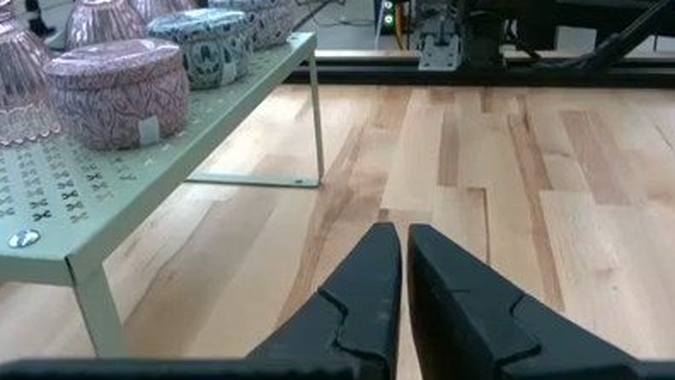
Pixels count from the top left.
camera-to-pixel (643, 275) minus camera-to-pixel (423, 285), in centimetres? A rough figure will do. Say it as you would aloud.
twenty-nine centimetres
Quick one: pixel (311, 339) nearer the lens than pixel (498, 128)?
yes
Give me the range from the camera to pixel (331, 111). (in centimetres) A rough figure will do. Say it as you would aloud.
sixty-nine centimetres
